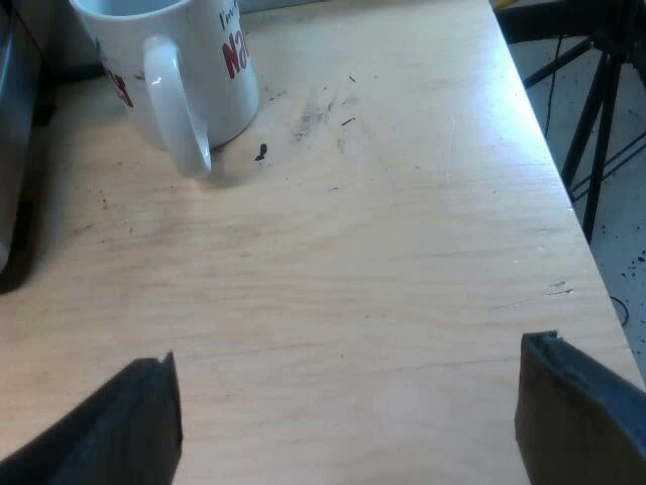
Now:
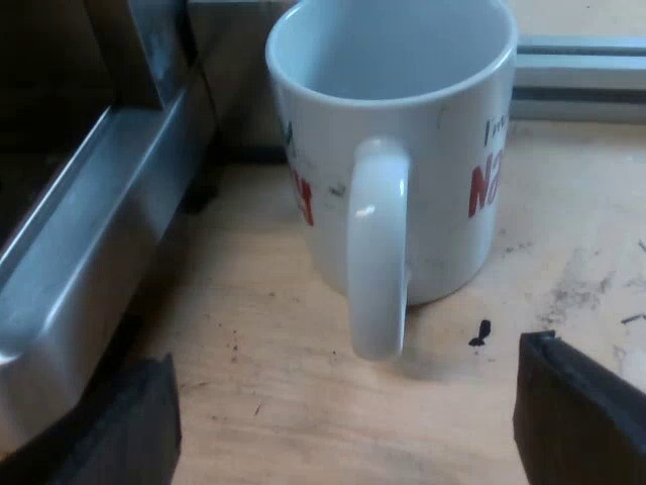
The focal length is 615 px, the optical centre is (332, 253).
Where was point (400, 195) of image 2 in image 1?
[175, 67]
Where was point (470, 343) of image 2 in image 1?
[256, 159]
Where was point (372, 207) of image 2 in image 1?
[160, 78]
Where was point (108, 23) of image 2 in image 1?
out of view
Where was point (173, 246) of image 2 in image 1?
[36, 150]
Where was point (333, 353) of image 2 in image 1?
[171, 187]
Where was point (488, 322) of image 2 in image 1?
[264, 145]
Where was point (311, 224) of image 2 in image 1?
[131, 106]
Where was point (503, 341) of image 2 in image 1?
[275, 153]
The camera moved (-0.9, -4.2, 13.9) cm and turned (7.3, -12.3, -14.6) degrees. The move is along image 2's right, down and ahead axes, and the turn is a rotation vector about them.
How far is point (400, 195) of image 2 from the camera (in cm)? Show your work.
Same point in image 1: (175, 67)
Lens distortion: small
Corrected for the turn = (175, 67) rotated by (-7.3, 12.3, 14.6) degrees = (351, 137)
Parallax in y = 137 - 195 = -58 px
Pixels from centre = 137 - 253 = -116 px
Depth = (focal length * move down - pixels from centre * move ahead) / parallax = (615 * (-4.2) - (-116) * 13.9) / (-58) = (-2583 - (-1612.4)) / (-58) = -970.6 / (-58) = 16.7 cm
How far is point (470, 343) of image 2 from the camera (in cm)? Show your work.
Same point in image 1: (256, 159)
Lens distortion: small
Corrected for the turn = (256, 159) rotated by (-7.3, 12.3, 14.6) degrees = (403, 238)
Parallax in y = 238 - 343 = -105 px
Pixels from centre = 238 - 253 = -15 px
Depth = (focal length * move down - pixels from centre * move ahead) / parallax = (615 * (-4.2) - (-15) * 13.9) / (-105) = (-2583 - (-208.5)) / (-105) = -2374.5 / (-105) = 22.6 cm
